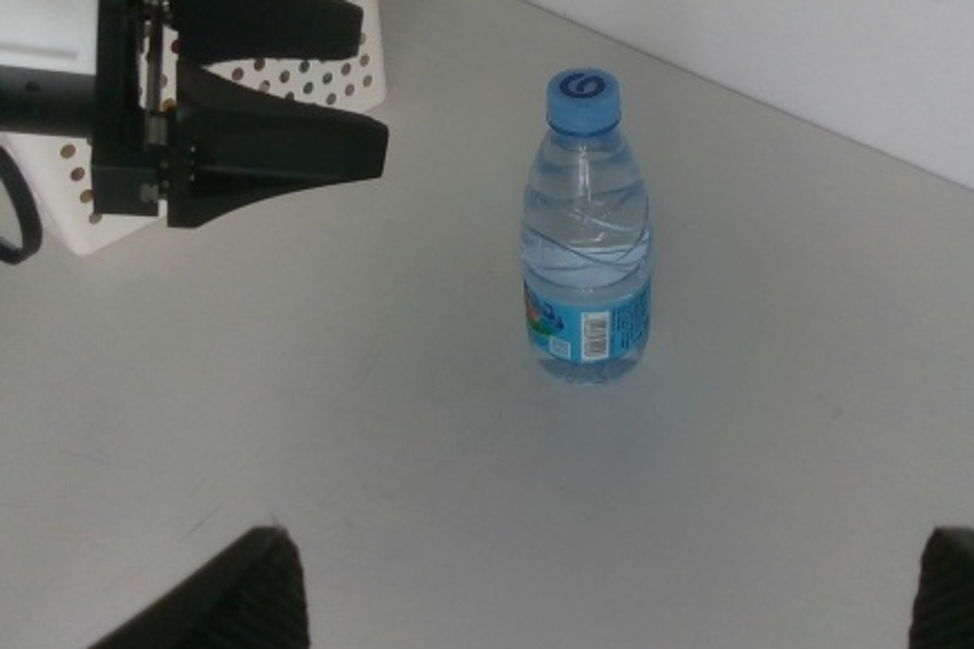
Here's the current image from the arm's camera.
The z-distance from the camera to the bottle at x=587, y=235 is 44 centimeters.
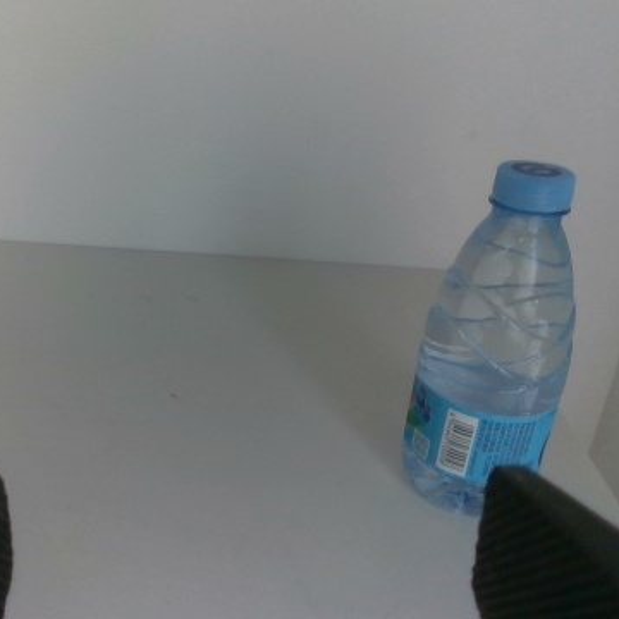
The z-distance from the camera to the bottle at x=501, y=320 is 33 centimeters.
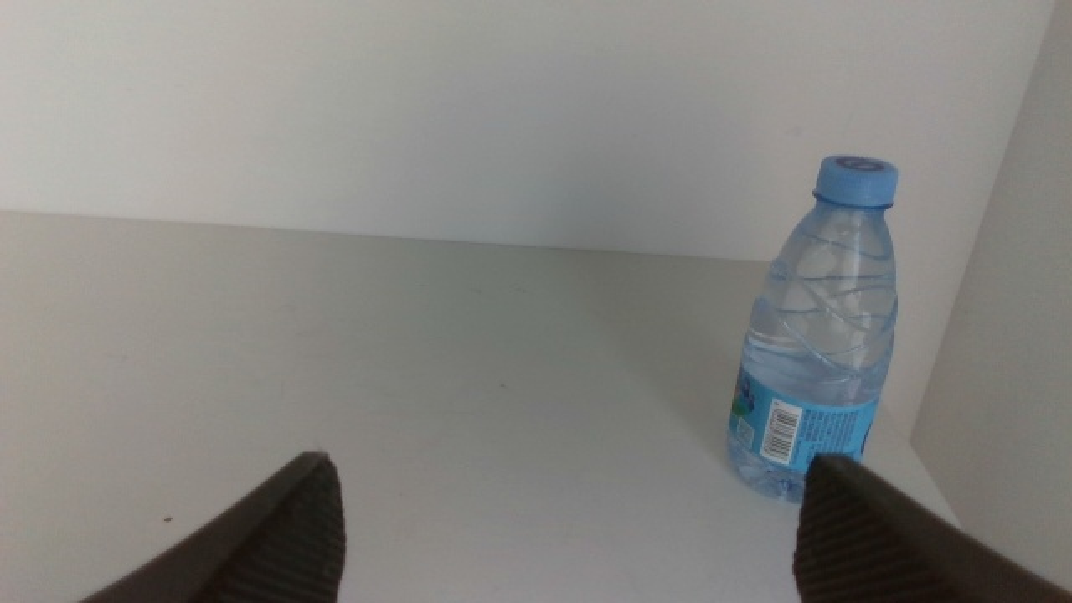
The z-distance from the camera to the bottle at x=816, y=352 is 34 centimeters.
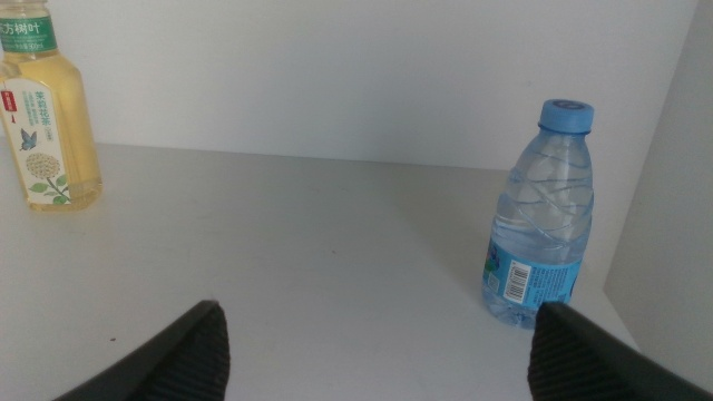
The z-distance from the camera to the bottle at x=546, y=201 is 33 centimeters.
